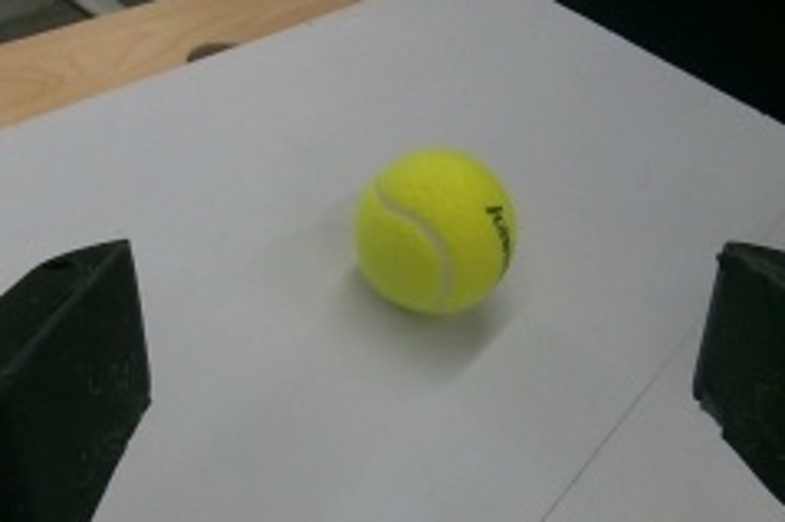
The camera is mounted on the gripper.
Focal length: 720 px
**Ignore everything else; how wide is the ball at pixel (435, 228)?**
6.1 cm.

